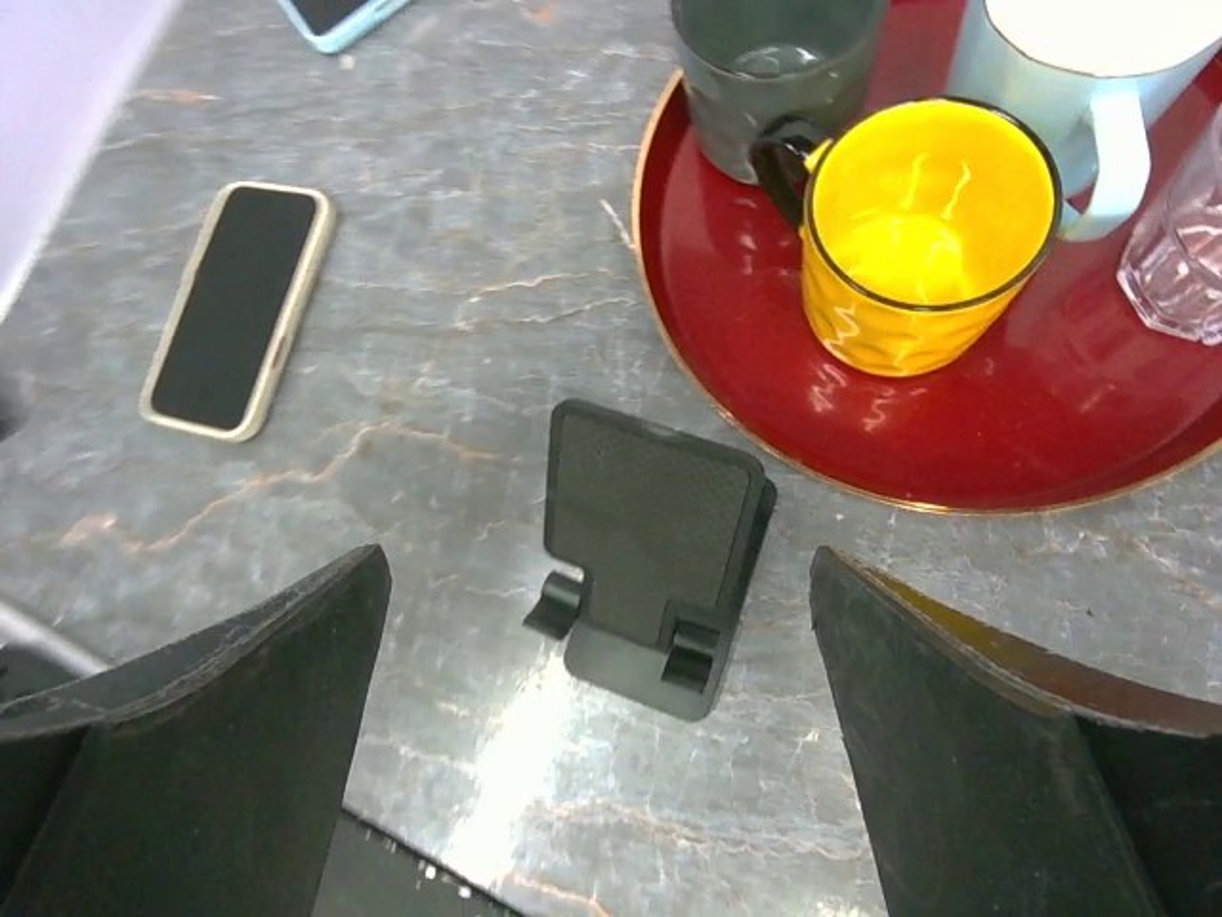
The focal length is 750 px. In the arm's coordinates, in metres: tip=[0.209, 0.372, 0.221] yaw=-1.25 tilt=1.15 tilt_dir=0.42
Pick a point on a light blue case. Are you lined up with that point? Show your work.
Light blue case: at (350, 27)
Where the gripper would land if it went straight down: (673, 606)
Error right in the image ≈ -0.196 m
Error up in the image ≈ 0.358 m
Image right, in the arm's axes = (cos(yaw), sin(yaw)) = (cos(-1.25), sin(-1.25)) = (0.315, -0.949)
Image up, in the arm's axes = (-sin(yaw), cos(yaw)) = (0.949, 0.315)
Move = error right × image right + error up × image up = -0.196 × (0.315, -0.949) + 0.358 × (0.949, 0.315) = (0.278, 0.299) m
New position = tip + move = (0.209, 0.372) + (0.278, 0.299) = (0.487, 0.671) m
Length of the move = √(0.278² + 0.299²) = 0.408 m
Lined up (within 0.02 m)? 0.408 ≥ 0.02, so no
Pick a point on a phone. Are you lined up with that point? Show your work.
Phone: at (252, 268)
Where the gripper would land if it went straight down: (673, 606)
Error right in the image ≈ -0.245 m
Error up in the image ≈ 0.202 m
Image right, in the arm's axes = (cos(yaw), sin(yaw)) = (cos(-1.25), sin(-1.25)) = (0.315, -0.949)
Image up, in the arm's axes = (-sin(yaw), cos(yaw)) = (0.949, 0.315)
Move = error right × image right + error up × image up = -0.245 × (0.315, -0.949) + 0.202 × (0.949, 0.315) = (0.115, 0.296) m
New position = tip + move = (0.209, 0.372) + (0.115, 0.296) = (0.324, 0.668) m
Length of the move = √(0.115² + 0.296²) = 0.318 m
Lined up (within 0.02 m)? 0.318 ≥ 0.02, so no
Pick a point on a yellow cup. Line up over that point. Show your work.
Yellow cup: at (927, 211)
Where the gripper would land if it went straight down: (673, 606)
Error right in the image ≈ 0.111 m
Error up in the image ≈ 0.173 m
Image right, in the arm's axes = (cos(yaw), sin(yaw)) = (cos(-1.25), sin(-1.25)) = (0.315, -0.949)
Image up, in the arm's axes = (-sin(yaw), cos(yaw)) = (0.949, 0.315)
Move = error right × image right + error up × image up = 0.111 × (0.315, -0.949) + 0.173 × (0.949, 0.315) = (0.199, -0.051) m
New position = tip + move = (0.209, 0.372) + (0.199, -0.051) = (0.408, 0.321) m
Length of the move = √(0.199² + (-0.051)²) = 0.205 m
Lined up to begin with (within 0.02 m)? 0.205 ≥ 0.02, so no
